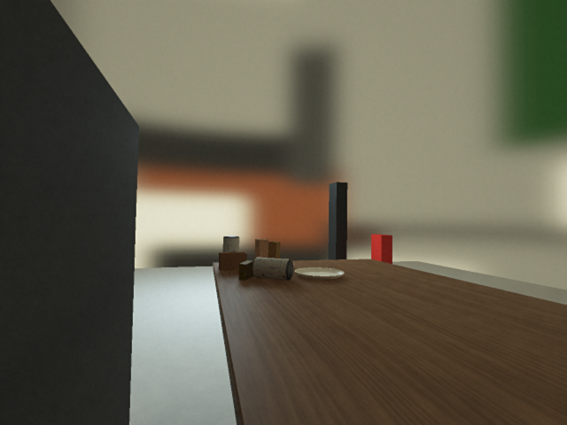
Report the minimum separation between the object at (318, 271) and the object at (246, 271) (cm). 14.1 centimetres.
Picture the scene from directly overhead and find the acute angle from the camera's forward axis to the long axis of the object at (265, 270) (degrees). 70 degrees.
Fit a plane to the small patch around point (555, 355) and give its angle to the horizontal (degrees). 0 degrees.
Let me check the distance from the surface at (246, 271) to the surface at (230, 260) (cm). 19.8 centimetres.
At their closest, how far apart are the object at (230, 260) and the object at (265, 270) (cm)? 14.1 centimetres.
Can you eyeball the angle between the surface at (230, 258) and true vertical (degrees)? 1 degree.
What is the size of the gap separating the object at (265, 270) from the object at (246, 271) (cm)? 0.9 centimetres.
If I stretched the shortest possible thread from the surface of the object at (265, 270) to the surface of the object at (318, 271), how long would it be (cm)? 2.1 centimetres.
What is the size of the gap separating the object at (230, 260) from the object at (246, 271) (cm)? 11.9 centimetres.
